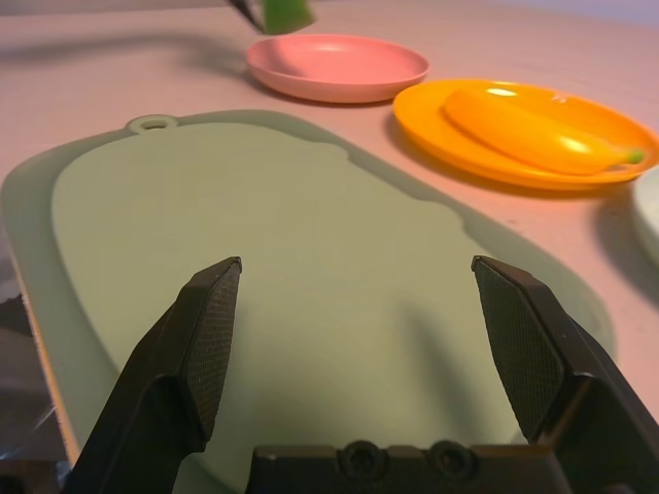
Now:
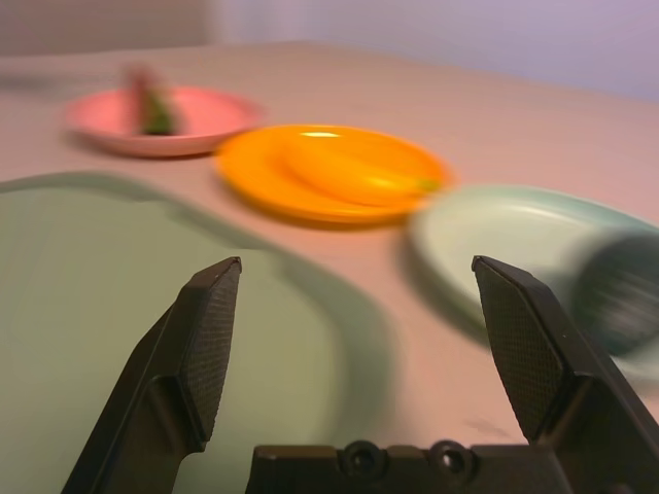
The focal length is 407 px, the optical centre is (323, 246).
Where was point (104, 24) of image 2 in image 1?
out of view
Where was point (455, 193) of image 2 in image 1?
out of view
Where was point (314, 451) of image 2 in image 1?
on the gripper
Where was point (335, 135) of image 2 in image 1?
[514, 94]
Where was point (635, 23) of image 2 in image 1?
out of view
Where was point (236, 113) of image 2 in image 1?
[400, 66]
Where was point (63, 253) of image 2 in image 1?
[250, 183]
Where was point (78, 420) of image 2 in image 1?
[276, 333]
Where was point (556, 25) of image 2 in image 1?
out of view
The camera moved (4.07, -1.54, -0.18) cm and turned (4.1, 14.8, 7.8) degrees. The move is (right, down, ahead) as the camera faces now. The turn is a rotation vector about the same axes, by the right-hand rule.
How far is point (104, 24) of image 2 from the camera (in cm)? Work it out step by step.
In image 1: out of view, so can't triangulate
Depth by eye ~ 79.5 cm
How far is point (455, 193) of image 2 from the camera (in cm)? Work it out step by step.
In image 1: out of view, so can't triangulate
Depth by eye ~ 30.2 cm
